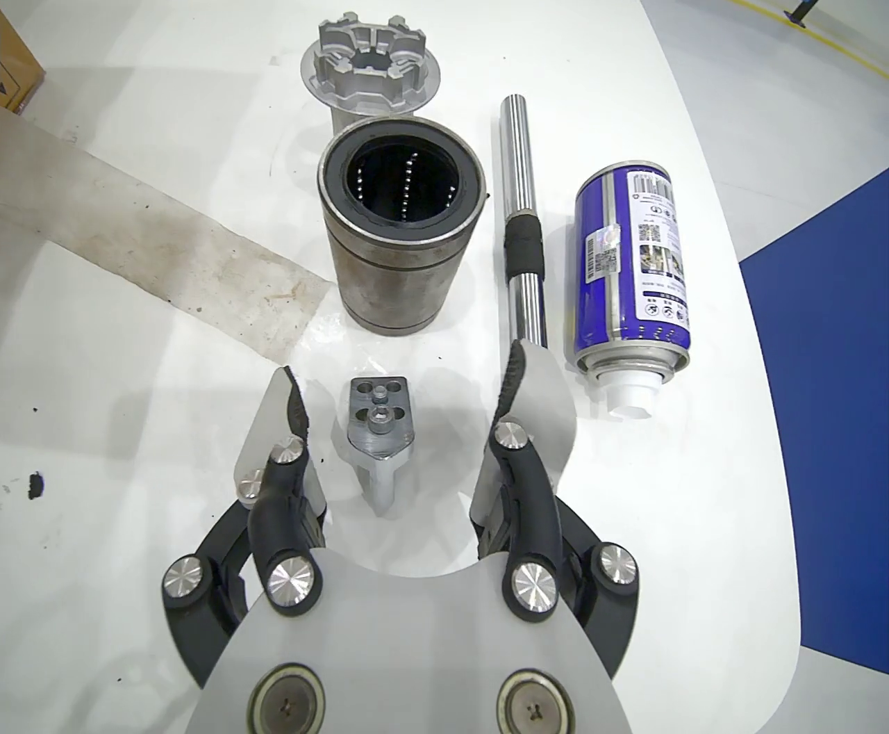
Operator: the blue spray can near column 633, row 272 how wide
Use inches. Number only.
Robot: 1.7
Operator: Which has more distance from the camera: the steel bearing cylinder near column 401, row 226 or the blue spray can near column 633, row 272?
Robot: blue spray can
